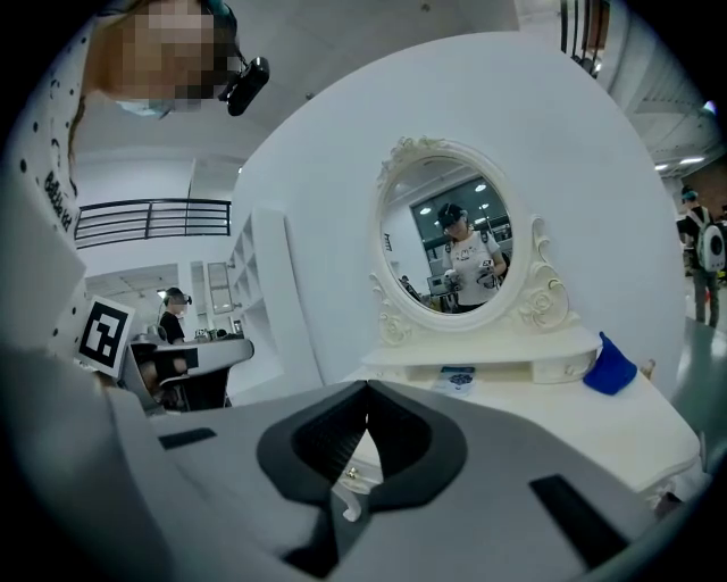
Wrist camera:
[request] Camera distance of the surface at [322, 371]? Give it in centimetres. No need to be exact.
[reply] 114 cm
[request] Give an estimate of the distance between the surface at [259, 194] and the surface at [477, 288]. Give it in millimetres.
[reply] 2149 mm
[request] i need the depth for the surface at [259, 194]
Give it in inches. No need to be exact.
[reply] 61 in
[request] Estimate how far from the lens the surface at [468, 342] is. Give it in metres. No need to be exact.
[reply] 0.49 m
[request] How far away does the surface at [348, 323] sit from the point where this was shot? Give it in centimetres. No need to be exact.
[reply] 89 cm
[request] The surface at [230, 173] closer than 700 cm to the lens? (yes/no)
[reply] yes
